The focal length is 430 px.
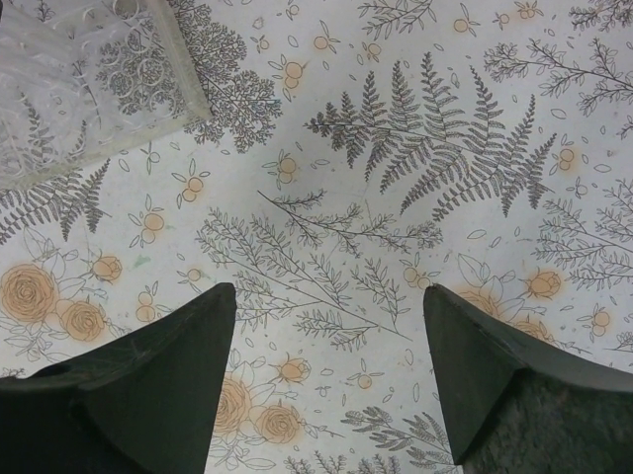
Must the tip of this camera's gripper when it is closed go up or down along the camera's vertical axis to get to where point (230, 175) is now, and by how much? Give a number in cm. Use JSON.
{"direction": "up", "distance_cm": 6.0}

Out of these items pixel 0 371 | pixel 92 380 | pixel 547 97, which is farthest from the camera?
pixel 0 371

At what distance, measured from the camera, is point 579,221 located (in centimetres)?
26.8

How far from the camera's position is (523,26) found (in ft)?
0.86

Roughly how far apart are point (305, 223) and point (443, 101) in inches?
4.62

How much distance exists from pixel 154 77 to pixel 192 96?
0.088 ft

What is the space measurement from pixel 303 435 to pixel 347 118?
212 mm

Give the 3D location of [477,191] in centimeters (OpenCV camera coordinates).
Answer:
(10.3, -2.9, 27.0)

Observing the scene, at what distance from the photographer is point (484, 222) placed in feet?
0.89

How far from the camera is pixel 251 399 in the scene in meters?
0.28

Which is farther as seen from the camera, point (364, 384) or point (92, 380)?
point (364, 384)

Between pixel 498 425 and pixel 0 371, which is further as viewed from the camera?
pixel 0 371

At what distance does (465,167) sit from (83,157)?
24.6 cm

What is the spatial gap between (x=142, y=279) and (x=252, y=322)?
0.08 meters

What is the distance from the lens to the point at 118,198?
28.2cm

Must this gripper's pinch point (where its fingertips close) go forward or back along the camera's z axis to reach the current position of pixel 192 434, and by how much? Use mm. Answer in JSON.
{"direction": "back", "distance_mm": 43}

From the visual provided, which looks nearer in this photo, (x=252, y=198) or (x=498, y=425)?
(x=498, y=425)

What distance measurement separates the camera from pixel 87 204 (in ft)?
0.93

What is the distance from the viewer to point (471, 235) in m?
0.27

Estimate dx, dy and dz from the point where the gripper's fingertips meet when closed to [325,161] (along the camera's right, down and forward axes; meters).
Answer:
(0.002, -0.068, 0.125)

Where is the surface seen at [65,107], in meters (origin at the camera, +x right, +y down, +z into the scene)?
(-0.161, -0.084, 0.280)

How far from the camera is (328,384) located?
0.926 feet

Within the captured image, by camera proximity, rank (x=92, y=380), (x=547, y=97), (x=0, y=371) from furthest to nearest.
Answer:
(x=0, y=371)
(x=547, y=97)
(x=92, y=380)

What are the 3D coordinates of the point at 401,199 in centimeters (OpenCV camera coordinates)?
(5.4, -2.4, 27.3)

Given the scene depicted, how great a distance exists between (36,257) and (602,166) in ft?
1.23

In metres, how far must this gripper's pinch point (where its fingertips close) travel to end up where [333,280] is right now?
0.13

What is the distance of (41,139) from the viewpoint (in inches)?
11.08
